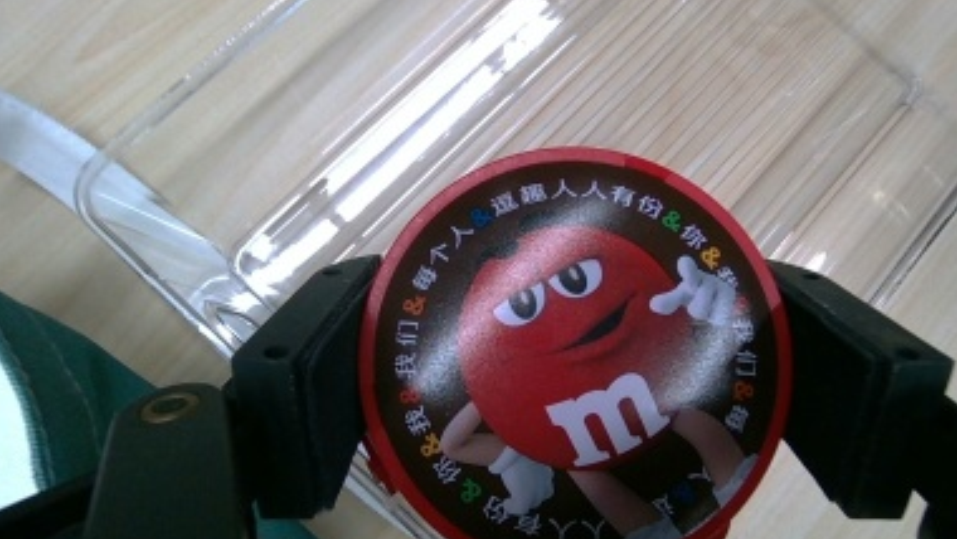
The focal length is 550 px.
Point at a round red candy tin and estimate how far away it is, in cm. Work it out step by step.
Position in the image: (575, 328)
Endpoints: (363, 365), (789, 365)
Apparent size = 789 − 363 = 426 px
Real size ≈ 6.6 cm
Distance from the camera = focal length × real size / apparent size = 550 × 6.6 / 426 = 8.5 cm
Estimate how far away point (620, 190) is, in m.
0.085
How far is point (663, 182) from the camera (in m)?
0.086
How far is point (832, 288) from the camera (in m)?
0.092
